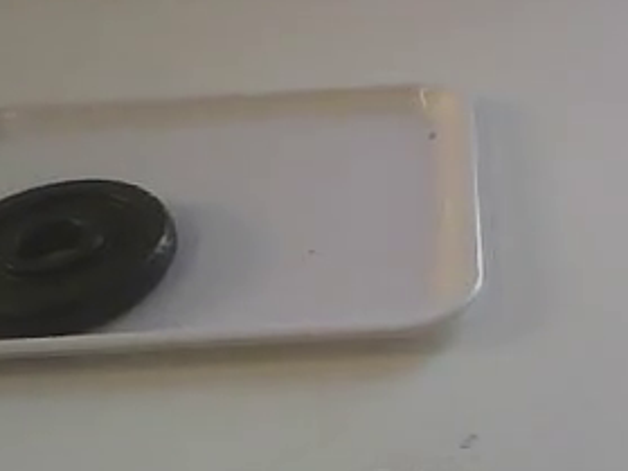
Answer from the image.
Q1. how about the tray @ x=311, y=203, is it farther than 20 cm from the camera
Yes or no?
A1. Yes.

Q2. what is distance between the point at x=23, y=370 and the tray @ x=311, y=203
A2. About 13.7 cm.

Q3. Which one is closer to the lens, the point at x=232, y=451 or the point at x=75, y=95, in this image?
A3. The point at x=232, y=451.

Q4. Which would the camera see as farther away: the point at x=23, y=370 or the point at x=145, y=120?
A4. The point at x=145, y=120.

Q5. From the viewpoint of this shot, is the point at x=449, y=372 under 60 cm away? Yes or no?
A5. Yes.

